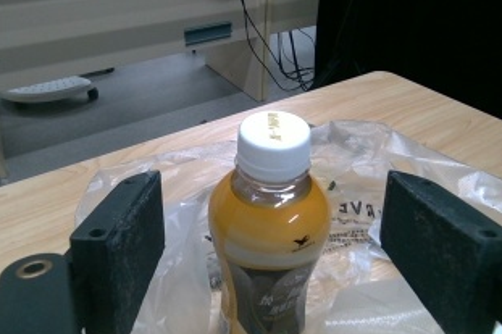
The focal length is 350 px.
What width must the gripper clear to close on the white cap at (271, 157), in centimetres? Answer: 2.8 centimetres
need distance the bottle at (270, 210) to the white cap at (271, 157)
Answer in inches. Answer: 1.0 inches
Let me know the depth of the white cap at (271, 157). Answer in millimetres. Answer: 134 millimetres
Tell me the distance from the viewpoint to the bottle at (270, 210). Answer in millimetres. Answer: 147 millimetres
